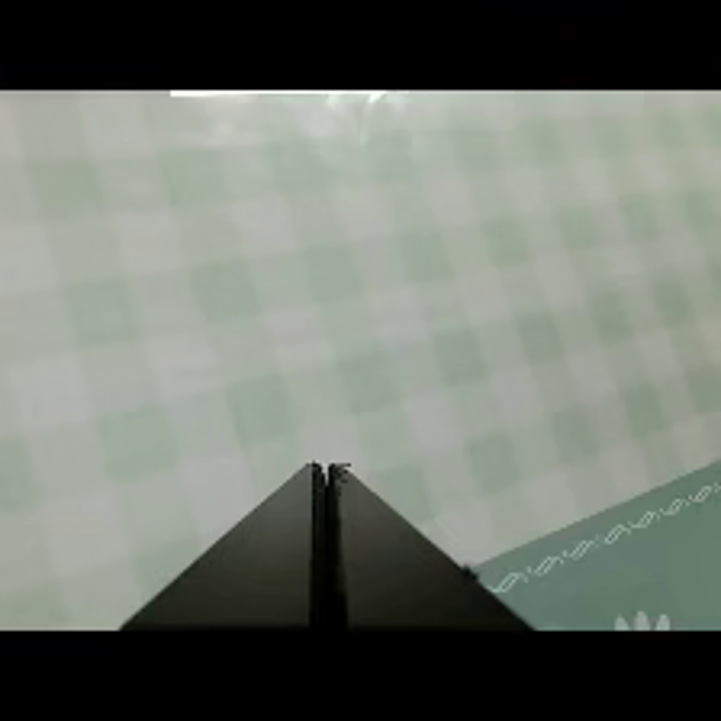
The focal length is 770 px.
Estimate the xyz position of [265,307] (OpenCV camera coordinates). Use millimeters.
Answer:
(-44, -42, 490)

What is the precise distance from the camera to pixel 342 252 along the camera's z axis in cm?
52.6

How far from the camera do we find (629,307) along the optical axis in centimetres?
63.0

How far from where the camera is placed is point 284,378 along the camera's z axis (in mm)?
483

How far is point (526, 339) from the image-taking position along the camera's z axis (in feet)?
1.885

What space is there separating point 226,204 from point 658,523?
39.5 centimetres

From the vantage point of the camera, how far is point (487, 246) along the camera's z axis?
1.910 feet

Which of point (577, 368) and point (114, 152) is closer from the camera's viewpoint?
point (114, 152)

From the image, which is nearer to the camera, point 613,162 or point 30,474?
point 30,474

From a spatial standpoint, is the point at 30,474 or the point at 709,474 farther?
the point at 709,474

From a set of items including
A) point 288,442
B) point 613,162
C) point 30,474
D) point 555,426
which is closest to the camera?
point 30,474

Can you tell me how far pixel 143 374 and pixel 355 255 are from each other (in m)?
0.171

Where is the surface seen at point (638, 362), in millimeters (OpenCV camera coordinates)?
(243, -9, 619)

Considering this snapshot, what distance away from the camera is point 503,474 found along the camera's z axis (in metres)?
0.535

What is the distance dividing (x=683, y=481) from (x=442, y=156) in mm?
316

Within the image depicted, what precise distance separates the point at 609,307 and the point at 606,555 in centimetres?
19.7

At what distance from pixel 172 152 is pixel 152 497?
0.218 m

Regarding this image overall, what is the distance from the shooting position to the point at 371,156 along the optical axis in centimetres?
55.8

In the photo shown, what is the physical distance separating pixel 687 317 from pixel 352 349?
0.325 meters

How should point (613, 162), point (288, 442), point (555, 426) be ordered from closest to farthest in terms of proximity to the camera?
point (288, 442), point (555, 426), point (613, 162)

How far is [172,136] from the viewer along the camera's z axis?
0.494 m

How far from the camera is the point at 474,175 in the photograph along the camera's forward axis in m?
0.595

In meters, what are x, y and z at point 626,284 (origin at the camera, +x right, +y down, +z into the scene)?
(0.239, -0.073, 0.636)
